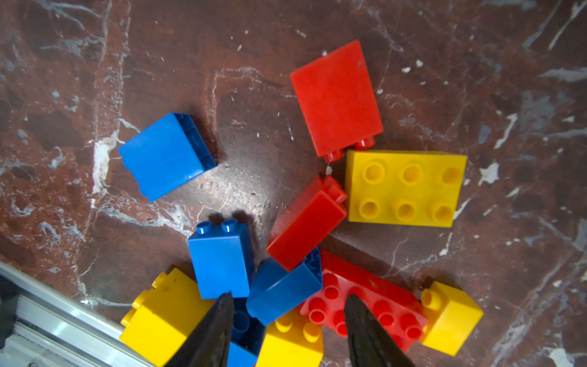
- If this image were split down the middle into two tiles, which tile would hold the small yellow lego at (170, 309), left or right?
- left
- Picture this frame reflected across its horizontal center line. On which side of the small yellow lego at (170, 309), left or right, does the small yellow brick at (402, 187) land?
- right
- To get the blue brick at (166, 156) closer to the gripper, should someone slide it right or left in the camera image?
- right
- Suppose something hits the blue brick at (166, 156) on the side next to the small yellow brick at (402, 187). Does the blue brick at (166, 156) move left or right in the image?
- left
